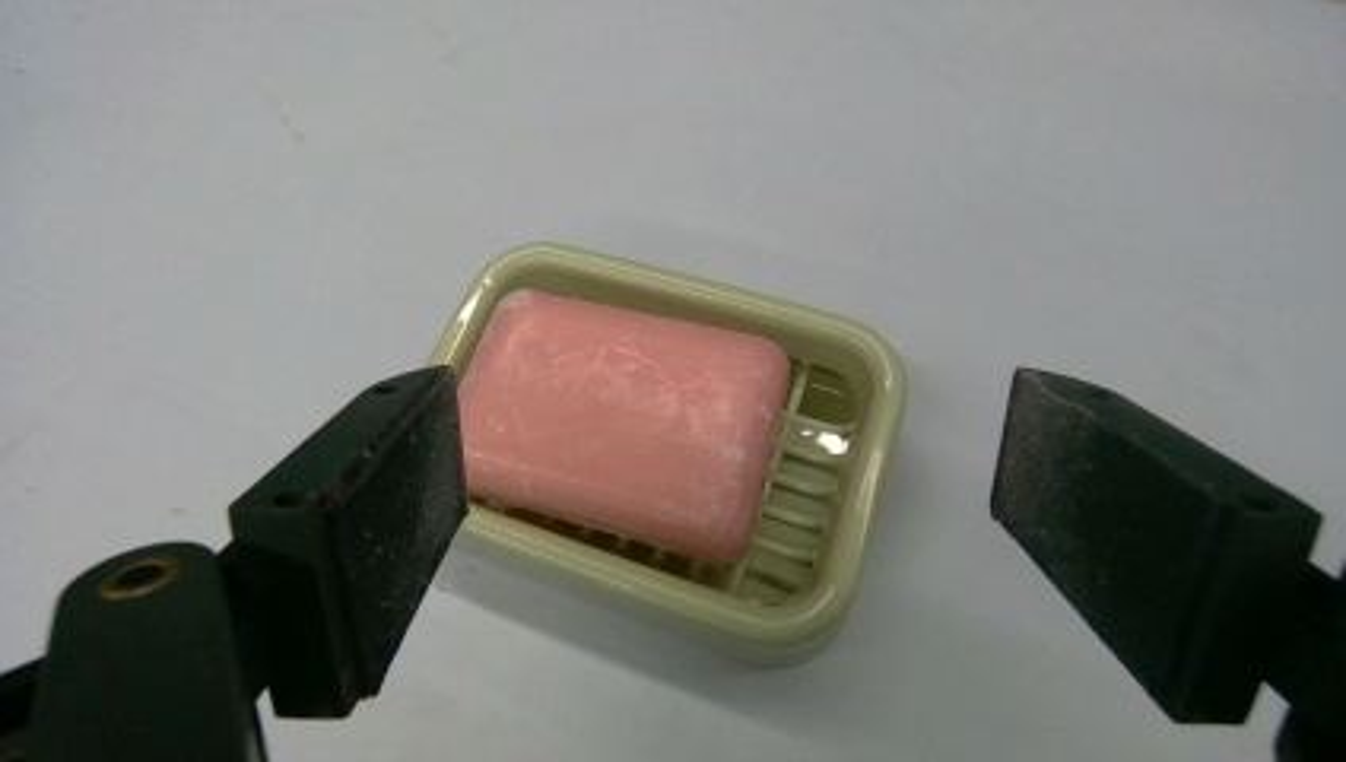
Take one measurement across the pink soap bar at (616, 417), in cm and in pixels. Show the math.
Real span ~ 5.2 cm
Endpoints: (590, 524), (643, 314)
Apparent span = sqrt((643 - 590)**2 + (524 - 314)**2) = 217 px
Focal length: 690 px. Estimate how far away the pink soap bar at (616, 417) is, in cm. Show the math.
Distance from the camera = focal length * real span / apparent span = 690 * 5.2 / 217 = 16.5 cm
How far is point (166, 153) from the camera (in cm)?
28.3
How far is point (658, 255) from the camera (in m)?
0.235
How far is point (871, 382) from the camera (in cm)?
17.4
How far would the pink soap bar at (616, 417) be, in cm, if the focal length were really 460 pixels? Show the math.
Distance from the camera = focal length * real span / apparent span = 460 * 5.2 / 217 = 11.0 cm
